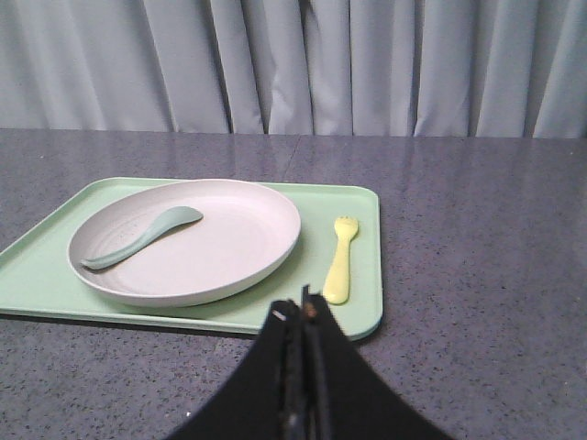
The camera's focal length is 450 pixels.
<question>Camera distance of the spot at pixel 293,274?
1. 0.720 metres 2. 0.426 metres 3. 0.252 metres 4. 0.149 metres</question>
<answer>2. 0.426 metres</answer>
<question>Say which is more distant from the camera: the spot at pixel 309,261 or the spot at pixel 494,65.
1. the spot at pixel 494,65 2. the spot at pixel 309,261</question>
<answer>1. the spot at pixel 494,65</answer>
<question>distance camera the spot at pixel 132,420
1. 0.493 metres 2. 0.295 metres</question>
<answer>2. 0.295 metres</answer>
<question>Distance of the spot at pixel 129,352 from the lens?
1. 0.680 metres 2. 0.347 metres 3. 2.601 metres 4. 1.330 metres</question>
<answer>2. 0.347 metres</answer>
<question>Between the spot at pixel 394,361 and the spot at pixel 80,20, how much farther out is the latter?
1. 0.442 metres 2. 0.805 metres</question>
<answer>1. 0.442 metres</answer>
